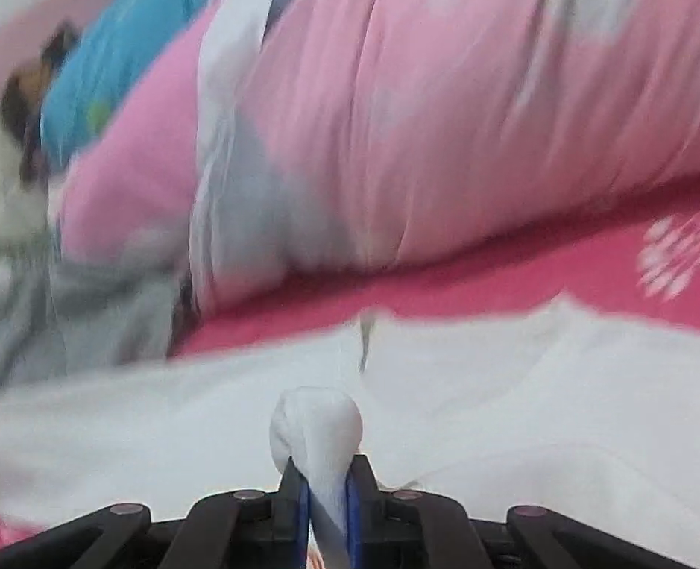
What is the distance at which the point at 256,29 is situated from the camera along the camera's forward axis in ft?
1.67

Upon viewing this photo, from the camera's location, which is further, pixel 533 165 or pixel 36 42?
pixel 36 42

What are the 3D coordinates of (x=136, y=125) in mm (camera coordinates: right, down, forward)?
(-230, -181, 566)

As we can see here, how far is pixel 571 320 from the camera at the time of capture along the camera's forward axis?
339 millimetres

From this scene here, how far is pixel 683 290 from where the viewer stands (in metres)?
0.32

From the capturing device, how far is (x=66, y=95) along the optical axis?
75.8 centimetres

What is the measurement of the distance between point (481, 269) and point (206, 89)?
0.31 meters

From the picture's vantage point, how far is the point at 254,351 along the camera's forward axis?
0.50 metres

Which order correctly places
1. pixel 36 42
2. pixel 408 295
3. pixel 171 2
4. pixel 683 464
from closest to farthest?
1. pixel 683 464
2. pixel 408 295
3. pixel 171 2
4. pixel 36 42

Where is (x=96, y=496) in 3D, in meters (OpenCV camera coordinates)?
(-0.234, 0.189, 0.447)

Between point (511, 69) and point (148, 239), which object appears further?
point (148, 239)

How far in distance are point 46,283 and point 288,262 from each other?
356 mm

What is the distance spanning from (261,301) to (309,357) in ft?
0.48

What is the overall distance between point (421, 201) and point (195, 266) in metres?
0.26

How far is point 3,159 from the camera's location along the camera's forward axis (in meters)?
1.12

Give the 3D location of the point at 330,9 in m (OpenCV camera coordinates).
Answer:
(-0.015, -0.249, 0.459)

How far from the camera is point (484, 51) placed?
35.7cm

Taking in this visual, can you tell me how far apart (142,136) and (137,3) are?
0.32m

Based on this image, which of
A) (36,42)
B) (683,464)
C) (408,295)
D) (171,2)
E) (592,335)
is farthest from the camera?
(36,42)

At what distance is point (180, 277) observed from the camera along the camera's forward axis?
2.073ft

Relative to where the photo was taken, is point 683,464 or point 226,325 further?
point 226,325

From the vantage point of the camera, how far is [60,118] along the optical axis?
2.502 feet

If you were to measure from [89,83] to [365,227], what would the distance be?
1.753 ft
